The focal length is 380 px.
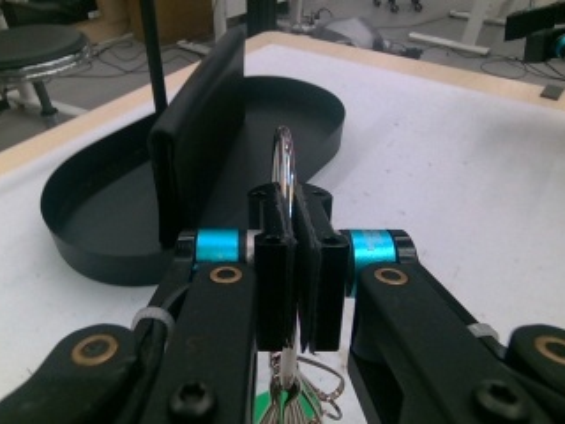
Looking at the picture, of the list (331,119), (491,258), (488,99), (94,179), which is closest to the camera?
(491,258)

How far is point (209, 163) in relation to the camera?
11.54 inches

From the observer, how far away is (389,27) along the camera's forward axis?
2.754 meters

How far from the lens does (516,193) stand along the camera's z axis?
1.087 ft

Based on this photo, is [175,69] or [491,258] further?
[175,69]

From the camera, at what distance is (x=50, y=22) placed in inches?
86.41

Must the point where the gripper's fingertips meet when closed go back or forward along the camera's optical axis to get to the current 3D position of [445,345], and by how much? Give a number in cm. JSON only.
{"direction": "back", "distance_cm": 5.6}

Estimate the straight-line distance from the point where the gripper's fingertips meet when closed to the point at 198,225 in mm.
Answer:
183

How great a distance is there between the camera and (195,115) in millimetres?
239

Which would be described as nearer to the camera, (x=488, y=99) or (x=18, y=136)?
(x=488, y=99)

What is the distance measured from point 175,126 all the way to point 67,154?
0.208m

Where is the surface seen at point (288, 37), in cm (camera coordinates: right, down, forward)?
(0.9, -30.7, 67.8)

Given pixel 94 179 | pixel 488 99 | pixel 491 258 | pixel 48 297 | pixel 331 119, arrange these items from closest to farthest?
pixel 48 297
pixel 491 258
pixel 94 179
pixel 331 119
pixel 488 99

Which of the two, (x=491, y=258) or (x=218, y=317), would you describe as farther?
(x=491, y=258)

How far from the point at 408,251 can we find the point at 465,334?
30 mm

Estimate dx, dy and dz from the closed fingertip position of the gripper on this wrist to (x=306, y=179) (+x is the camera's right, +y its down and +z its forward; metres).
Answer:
(0.019, -0.035, 0.212)

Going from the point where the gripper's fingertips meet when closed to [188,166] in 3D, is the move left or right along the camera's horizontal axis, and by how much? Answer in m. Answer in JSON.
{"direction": "left", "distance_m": 0.061}

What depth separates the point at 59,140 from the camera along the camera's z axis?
0.402m

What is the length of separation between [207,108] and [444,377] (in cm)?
24.3

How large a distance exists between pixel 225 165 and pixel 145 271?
144 mm

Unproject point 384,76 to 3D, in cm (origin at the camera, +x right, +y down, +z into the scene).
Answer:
(13.0, -17.6, 50.9)

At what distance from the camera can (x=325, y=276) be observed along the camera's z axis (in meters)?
0.081

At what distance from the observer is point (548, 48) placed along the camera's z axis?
32.7cm

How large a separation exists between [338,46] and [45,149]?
48.7cm

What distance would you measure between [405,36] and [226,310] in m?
2.916

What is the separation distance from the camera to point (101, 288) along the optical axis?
239 millimetres

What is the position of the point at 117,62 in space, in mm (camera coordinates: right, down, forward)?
(-986, -890, 2204)
